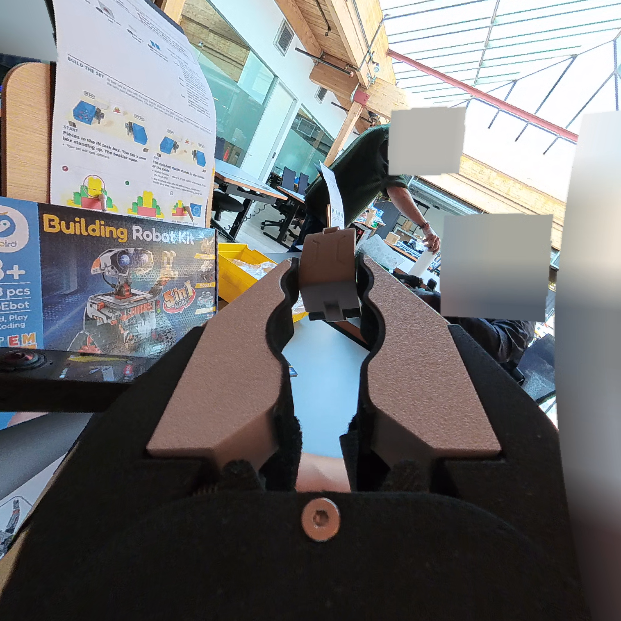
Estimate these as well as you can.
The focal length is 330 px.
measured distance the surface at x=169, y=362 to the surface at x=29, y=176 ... 0.451 m
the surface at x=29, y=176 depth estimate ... 0.393 m
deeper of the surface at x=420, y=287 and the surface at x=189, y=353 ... The surface at x=420, y=287
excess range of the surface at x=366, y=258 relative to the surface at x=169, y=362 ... 0.039 m
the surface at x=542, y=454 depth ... 0.062 m
